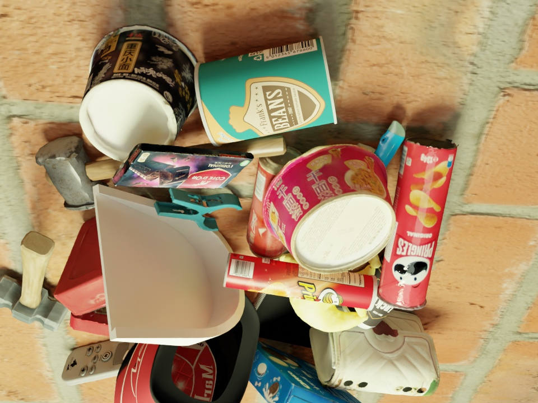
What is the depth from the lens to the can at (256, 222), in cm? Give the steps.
Edge pixels: (287, 146), (270, 258)
Real span parallel to the image plane ≈ 15.9 cm
Apparent span = √((287 − 270)² + (258 − 146)²) = 113 px
Focal length ≈ 510 px
Distance from the camera = focal length × real span / apparent span = 510 × 15.9 / 113 = 71.8 cm
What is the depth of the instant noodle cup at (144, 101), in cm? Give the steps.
Edge pixels: (124, 26), (123, 161)
Real span parallel to the image plane ≈ 15.5 cm
Apparent span = √((124 − 123)² + (161 − 26)²) = 135 px
Distance from the camera = focal length × real span / apparent span = 510 × 15.5 / 135 = 58.6 cm
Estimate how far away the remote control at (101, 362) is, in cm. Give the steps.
Edge pixels: (66, 359), (133, 345)
Real span parallel to the image plane ≈ 12.7 cm
Apparent span = √((133 − 66)² + (359 − 345)²) = 68 px
Distance from the camera = focal length × real span / apparent span = 510 × 12.7 / 68 = 95.2 cm
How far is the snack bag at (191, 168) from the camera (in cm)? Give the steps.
Edge pixels: (112, 180), (253, 156)
Real span parallel to the image plane ≈ 16.6 cm
Apparent span = √((253 − 112)² + (180 − 156)²) = 143 px
Distance from the camera = focal length × real span / apparent span = 510 × 16.6 / 143 = 59.2 cm
